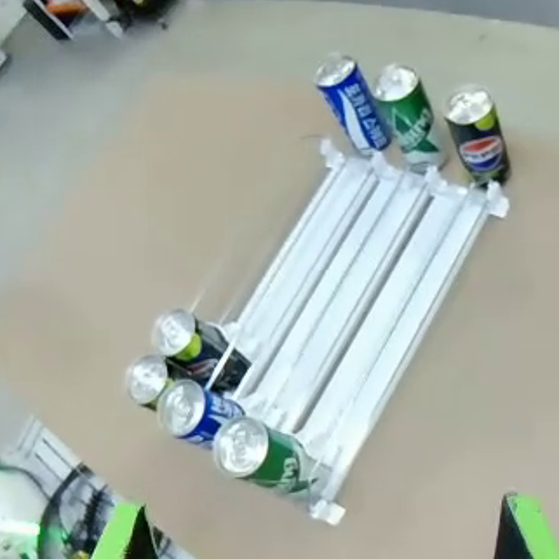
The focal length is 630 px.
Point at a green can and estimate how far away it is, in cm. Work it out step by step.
Location: (406, 110)
Edge pixels: (391, 125), (431, 109)
Size in pixels = sqrt((431 - 391)^2 + (125 - 109)^2) = 43 px
Actual size ≈ 4.6 cm
Depth = focal length * actual size / size in pixels = 630 * 4.6 / 43 = 67.4 cm
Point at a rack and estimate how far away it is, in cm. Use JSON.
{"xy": [330, 328], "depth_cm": 68.0}
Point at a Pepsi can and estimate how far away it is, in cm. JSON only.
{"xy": [342, 84], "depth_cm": 66.2}
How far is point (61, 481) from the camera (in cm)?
93.5
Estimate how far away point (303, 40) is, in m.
2.30
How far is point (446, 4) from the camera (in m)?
2.10
